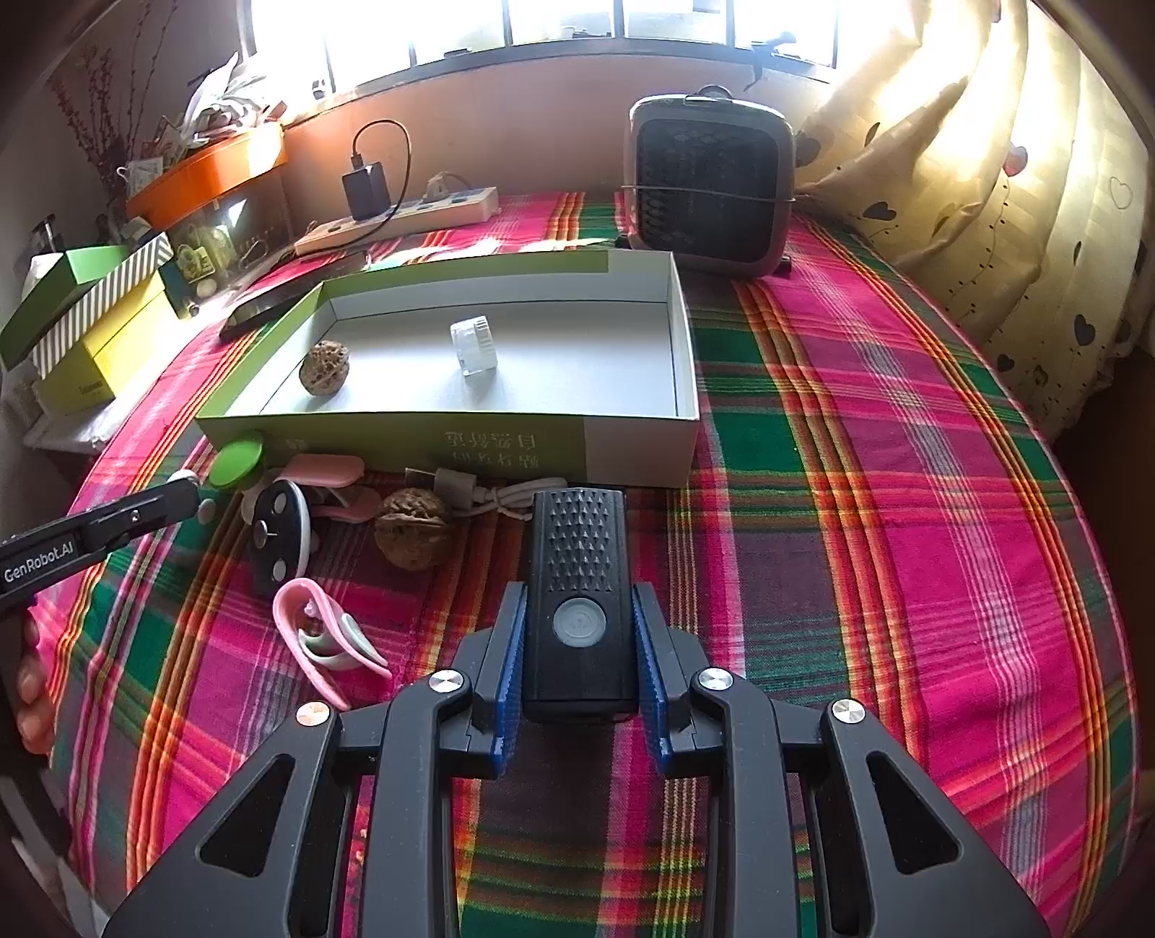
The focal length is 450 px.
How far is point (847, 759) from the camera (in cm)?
5.1
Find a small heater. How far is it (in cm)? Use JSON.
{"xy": [707, 157], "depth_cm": 21.9}
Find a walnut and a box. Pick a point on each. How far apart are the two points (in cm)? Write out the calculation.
Walnut: at (415, 522), depth ~ 13.6 cm
Box: at (591, 392), depth ~ 20.2 cm
Offset across the image ~ 8.1 cm
Depth offset = 20.2 - 13.6 = 6.6 cm
Total distance = sqrt(offset across the image**2 + depth offset**2) = sqrt(8.1**2 + 6.6**2) = 10.4 cm
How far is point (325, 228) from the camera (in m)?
0.432
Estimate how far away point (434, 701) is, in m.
0.070
